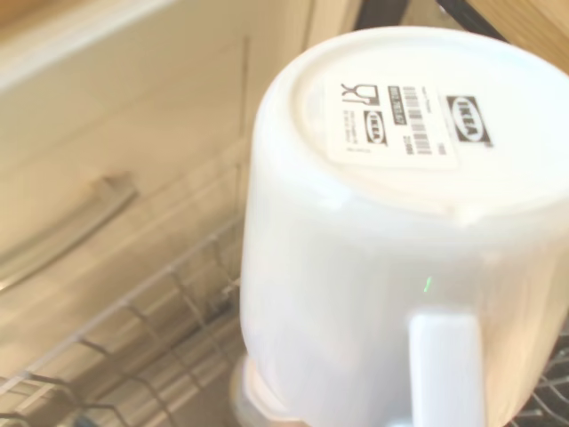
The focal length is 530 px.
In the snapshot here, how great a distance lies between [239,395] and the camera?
36.2cm

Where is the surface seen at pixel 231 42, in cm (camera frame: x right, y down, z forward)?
(-3.5, -10.1, 30.9)

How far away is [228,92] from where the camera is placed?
348mm

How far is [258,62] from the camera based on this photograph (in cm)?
34.3

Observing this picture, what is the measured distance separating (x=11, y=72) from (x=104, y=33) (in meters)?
0.046

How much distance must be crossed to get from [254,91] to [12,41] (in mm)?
160

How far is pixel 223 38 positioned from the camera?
0.302 meters

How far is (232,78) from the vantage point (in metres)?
0.339

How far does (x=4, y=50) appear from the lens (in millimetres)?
241

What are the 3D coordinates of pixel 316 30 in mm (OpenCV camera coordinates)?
(16, -123, 354)

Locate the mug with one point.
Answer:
(391, 258)

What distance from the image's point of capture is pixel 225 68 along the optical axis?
32.5cm

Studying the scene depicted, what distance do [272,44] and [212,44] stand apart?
0.050m

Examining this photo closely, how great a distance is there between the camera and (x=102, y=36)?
0.259 meters
